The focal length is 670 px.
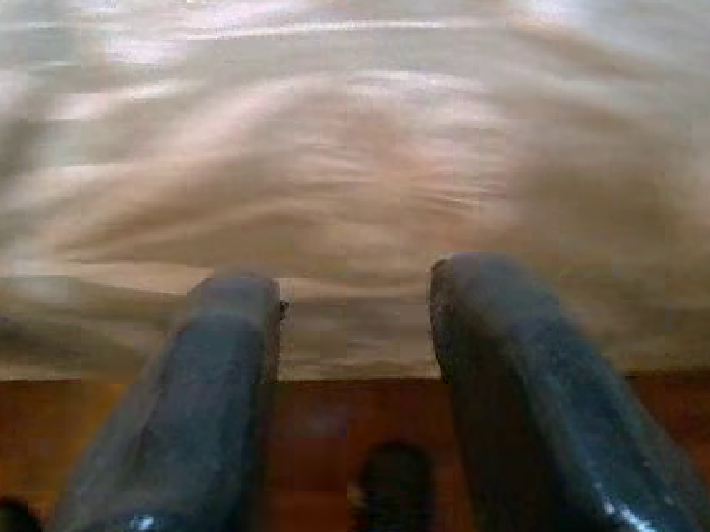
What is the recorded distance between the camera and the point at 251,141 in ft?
0.846

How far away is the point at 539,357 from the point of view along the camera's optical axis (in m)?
0.068

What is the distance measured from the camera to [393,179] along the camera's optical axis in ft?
0.866

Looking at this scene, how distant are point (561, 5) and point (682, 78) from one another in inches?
2.09

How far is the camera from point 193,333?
0.072 metres

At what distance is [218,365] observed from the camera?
0.067 metres

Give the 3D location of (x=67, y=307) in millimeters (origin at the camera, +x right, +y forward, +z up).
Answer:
(-125, 286, -18)

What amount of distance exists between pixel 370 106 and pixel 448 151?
3.5 cm

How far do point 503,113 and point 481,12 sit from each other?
0.039 meters

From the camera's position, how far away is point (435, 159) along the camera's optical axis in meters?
0.260

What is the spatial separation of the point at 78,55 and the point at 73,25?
12mm

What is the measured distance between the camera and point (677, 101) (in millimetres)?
251

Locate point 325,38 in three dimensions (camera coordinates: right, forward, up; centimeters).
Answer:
(-1.2, 25.0, 8.6)

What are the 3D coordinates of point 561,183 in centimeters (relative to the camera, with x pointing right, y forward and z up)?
(8.1, 26.4, 3.3)

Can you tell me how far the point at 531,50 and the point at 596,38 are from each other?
2.4 centimetres

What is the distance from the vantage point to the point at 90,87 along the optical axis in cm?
25.6

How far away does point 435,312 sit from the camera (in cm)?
10.5
